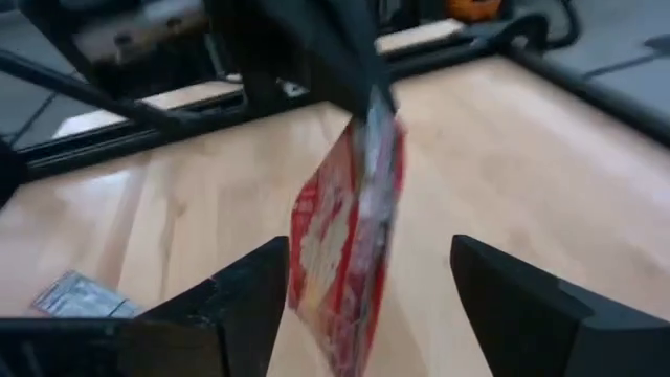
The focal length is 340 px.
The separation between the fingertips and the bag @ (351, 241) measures 0.7 cm.
